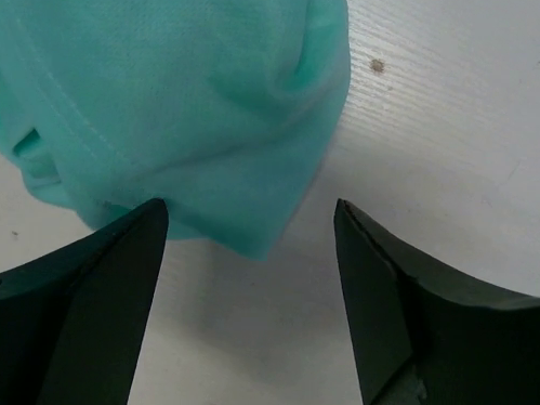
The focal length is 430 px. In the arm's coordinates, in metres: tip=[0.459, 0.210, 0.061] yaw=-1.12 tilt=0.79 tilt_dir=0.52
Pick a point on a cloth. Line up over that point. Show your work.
Cloth: pixel (143, 48)
Where the gripper would land: (255, 199)
Gap right in the image ≈ -0.036 m
Gap up in the image ≈ 0.055 m
Image right, in the arm's axes = (cos(yaw), sin(yaw)) = (cos(-1.12), sin(-1.12)) = (0.436, -0.900)
Image up, in the arm's axes = (-sin(yaw), cos(yaw)) = (0.900, 0.436)
Move = gap right * image right + gap up * image up = -0.036 * (0.436, -0.900) + 0.055 * (0.900, 0.436) = (0.034, 0.056) m
New position = tip + move = (0.459, 0.210) + (0.034, 0.056) = (0.493, 0.266) m
Distance to move = sqrt(0.034^2 + 0.056^2) = 0.066 m
Lined up before moving (within 0.02 m)? 0.066 >= 0.02, so no
